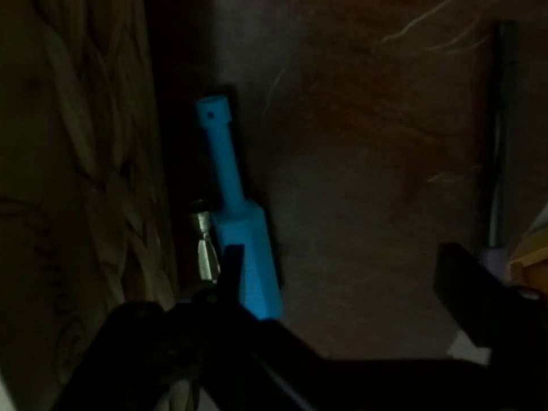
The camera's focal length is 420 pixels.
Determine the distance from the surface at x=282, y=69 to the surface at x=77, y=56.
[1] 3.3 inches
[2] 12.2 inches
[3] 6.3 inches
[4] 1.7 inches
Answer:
[1]
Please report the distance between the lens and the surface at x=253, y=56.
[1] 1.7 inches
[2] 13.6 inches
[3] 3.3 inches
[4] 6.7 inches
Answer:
[4]
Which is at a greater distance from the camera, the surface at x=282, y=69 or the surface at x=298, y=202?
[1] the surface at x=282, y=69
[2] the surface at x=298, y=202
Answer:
[2]
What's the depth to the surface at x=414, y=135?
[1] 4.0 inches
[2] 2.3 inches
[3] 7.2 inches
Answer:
[3]
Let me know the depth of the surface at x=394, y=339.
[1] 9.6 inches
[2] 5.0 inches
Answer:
[1]
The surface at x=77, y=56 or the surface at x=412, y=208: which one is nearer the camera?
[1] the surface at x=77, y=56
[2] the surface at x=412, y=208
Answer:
[1]
